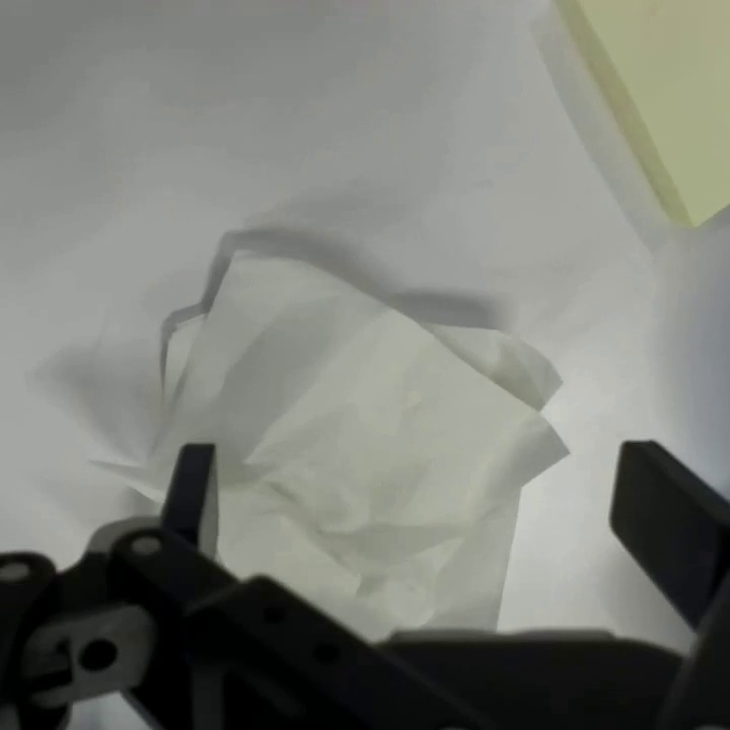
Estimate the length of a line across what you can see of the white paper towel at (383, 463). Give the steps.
True size ≈ 13.5 cm
Edge pixels: (164, 373), (513, 517)
Size in pixels = √((513 - 164)² + (517 - 373)²) = 378 px
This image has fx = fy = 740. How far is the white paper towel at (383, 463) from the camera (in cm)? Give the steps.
Distance = focal length · true size / size in pixels = 740 · 13.5 / 378 = 26.4 cm
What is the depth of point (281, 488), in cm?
25.3
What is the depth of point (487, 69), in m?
0.214
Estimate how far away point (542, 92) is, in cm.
21.8
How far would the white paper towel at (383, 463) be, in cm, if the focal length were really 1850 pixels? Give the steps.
Distance = focal length · true size / size in pixels = 1850 · 13.5 / 378 = 66.1 cm
